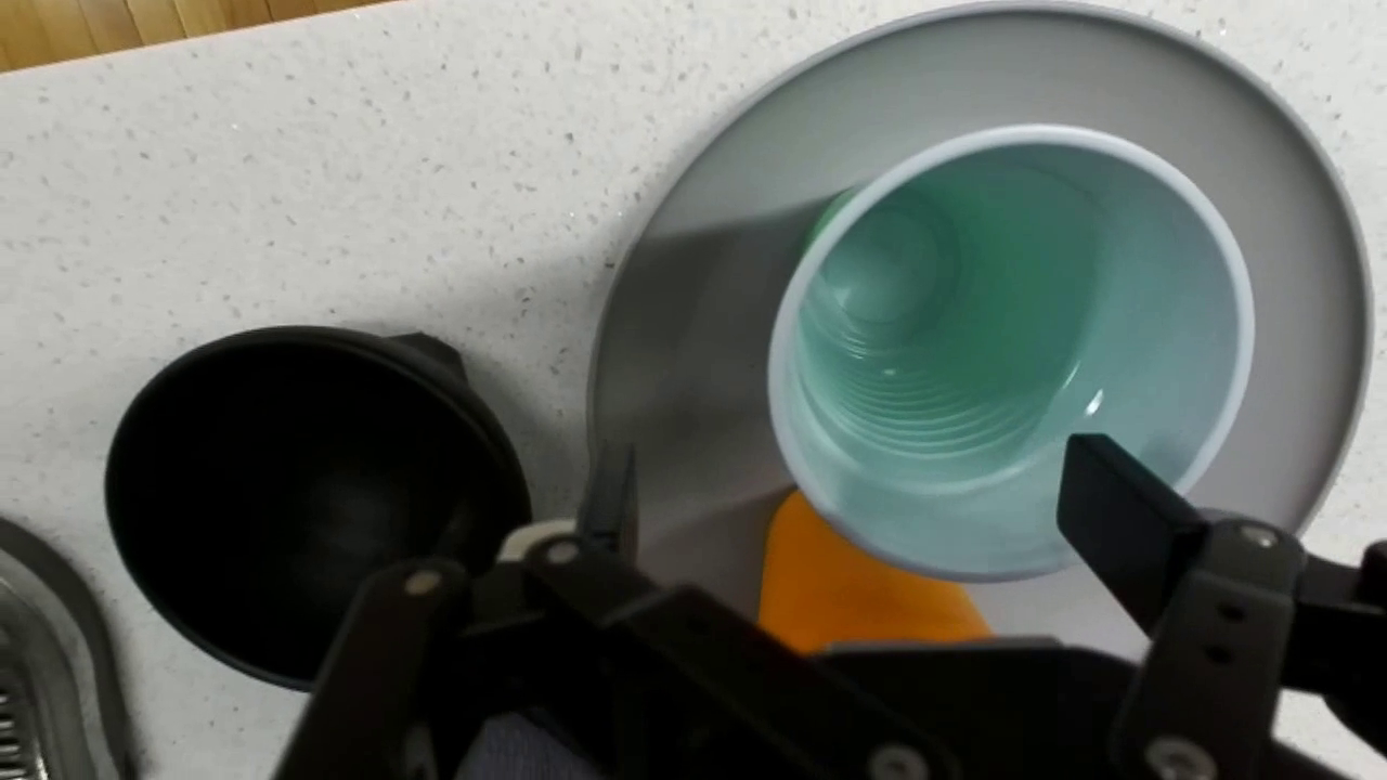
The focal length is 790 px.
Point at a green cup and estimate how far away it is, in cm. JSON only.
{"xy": [997, 347], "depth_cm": 22.6}
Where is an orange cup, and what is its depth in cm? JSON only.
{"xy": [861, 601], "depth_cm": 21.3}
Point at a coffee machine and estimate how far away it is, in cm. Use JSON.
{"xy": [33, 666], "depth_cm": 27.9}
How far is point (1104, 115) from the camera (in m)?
0.250
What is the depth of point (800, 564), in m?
0.245
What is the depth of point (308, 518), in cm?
28.3
